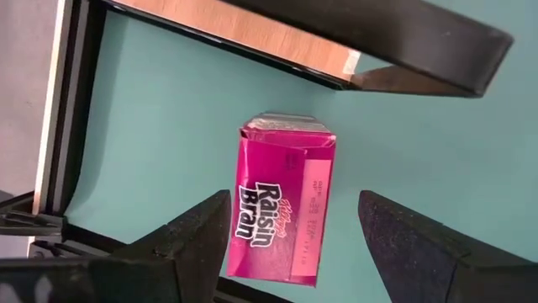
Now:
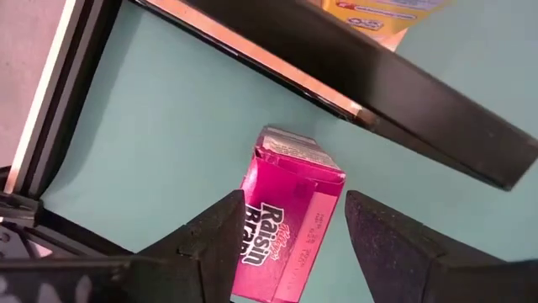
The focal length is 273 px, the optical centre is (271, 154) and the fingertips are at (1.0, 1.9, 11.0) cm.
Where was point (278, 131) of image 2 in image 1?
[274, 115]
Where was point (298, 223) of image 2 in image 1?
[296, 195]
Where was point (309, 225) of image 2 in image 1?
[309, 195]
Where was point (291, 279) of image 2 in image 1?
[303, 252]
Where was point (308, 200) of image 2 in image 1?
[301, 170]
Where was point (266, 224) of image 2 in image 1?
[265, 203]
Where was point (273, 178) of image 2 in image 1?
[263, 156]
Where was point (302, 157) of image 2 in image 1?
[289, 129]
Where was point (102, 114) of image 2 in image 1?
[106, 126]
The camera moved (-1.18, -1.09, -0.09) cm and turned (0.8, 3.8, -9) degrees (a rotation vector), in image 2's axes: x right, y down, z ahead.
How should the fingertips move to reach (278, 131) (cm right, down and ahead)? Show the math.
Match in image 1: (274, 115)
Lens distortion: small
Without the rotation = (274, 115) rotated by (-0.8, -3.8, 9) degrees = (262, 118)
Shift in x = 262 − 278 = -16 px
Pixels from centre = 262 − 271 = -9 px
Depth = (focal length × move right − pixels from centre × move ahead) / shift = (273 × (-1.18) − (-9) × (-0.09)) / (-16) = (-322.14 − 0.81) / (-16) = -322.95 / (-16) = 20.2 cm
Right of the camera = (x − centre x) × depth / focal length = (278 − 271) × 20.2 / 273 = 0.5 cm
Down from the camera = (y − centre y) × depth / focal length = (131 − 154) × 20.2 / 273 = -1.7 cm
From the fingertips = (right, down, depth) − fingertips = (0.5, -1.7, 20.2) − (1.0, 1.9, 11.0) = (-0.5, -3.6, 9.2) cm
Is that point where the fingertips would close? no
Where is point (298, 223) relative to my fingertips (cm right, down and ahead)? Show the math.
Match in image 1: (296, 195)
Lens distortion: small
Without the rotation = (296, 195) rotated by (-0.8, -3.8, 9) degrees = (271, 201)
Shift in x = 271 − 298 = -27 px
Pixels from centre = 271 − 271 = 0 px
Depth = (focal length × move right − pixels from centre × move ahead) / shift = (273 × (-1.18) − 0 × (-0.09)) / (-27) = (-322.14 − 0) / (-27) = -322.14 / (-27) = 11.9 cm
Right of the camera = (x − centre x) × depth / focal length = (298 − 271) × 11.9 / 273 = 1.2 cm
Down from the camera = (y − centre y) × depth / focal length = (223 − 154) × 11.9 / 273 = 3.0 cm
From the fingertips = (right, down, depth) − fingertips = (1.2, 3.0, 11.9) − (1.0, 1.9, 11.0) = (0.2, 1.1, 0.9) cm
Is that point where the fingertips would close? maybe
